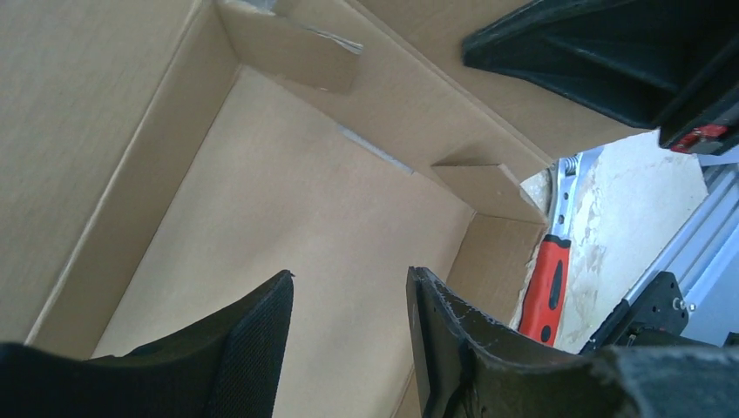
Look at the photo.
TCP to the box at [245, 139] along tool axis (centimeters) ... 8.8
end effector to the wrench axial (centimeters) ... 7.0
the box left-right relation to gripper ... left
